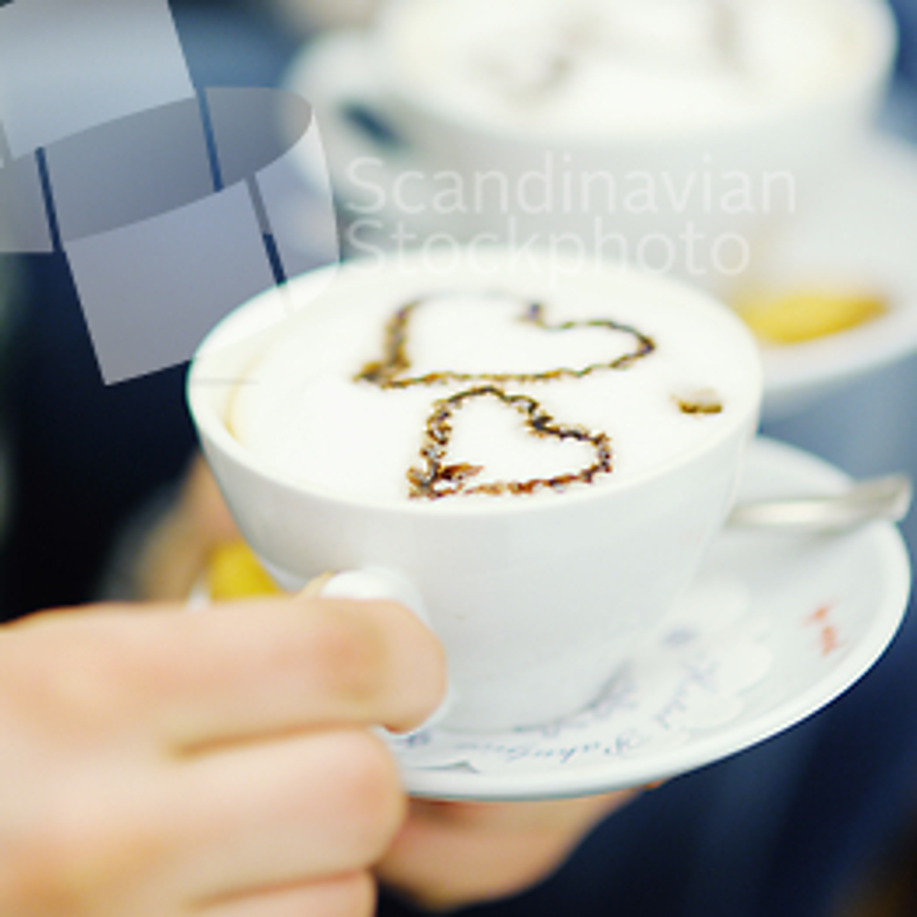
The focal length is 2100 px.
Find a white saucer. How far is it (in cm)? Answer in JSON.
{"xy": [705, 663], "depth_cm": 37.1}
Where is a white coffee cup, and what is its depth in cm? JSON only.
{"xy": [617, 106], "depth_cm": 46.7}
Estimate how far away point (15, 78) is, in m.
0.334
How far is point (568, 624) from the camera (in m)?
0.343
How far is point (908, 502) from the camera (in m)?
0.382
